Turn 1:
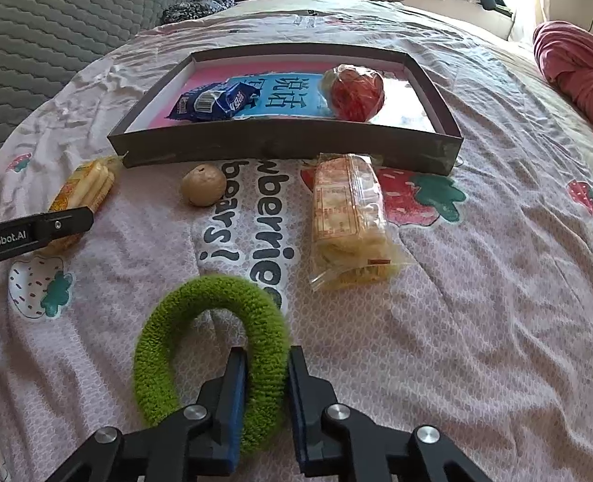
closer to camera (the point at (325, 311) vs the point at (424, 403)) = point at (424, 403)
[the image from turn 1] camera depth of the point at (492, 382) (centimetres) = 11
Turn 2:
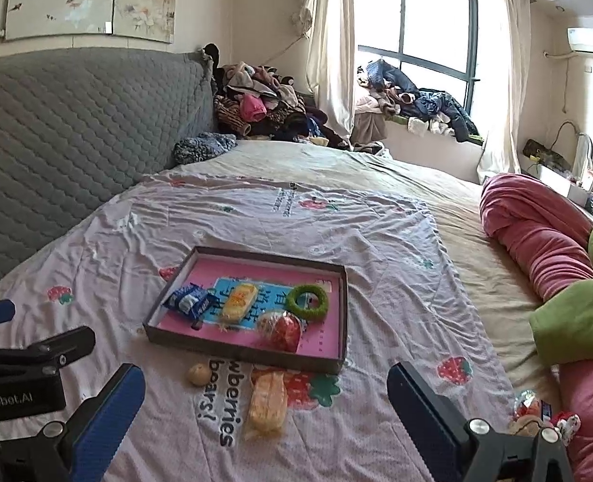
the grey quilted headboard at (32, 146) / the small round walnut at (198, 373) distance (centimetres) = 76
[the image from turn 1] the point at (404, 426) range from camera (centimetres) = 10
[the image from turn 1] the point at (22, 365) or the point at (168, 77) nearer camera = point at (22, 365)
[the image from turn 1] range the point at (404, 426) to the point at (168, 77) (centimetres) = 41
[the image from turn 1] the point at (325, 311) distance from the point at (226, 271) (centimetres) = 6
